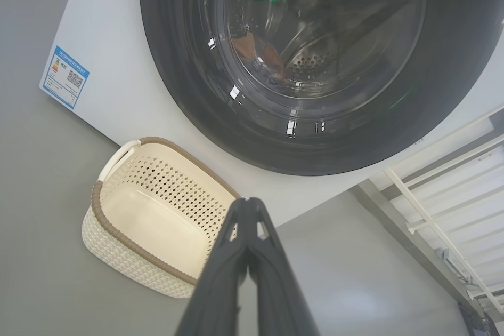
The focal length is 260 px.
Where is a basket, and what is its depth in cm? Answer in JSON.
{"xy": [163, 199], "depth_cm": 56.7}
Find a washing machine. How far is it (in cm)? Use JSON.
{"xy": [300, 73], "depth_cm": 43.5}
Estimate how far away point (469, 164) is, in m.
1.402
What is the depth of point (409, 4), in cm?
32.4
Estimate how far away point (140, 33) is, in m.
0.396
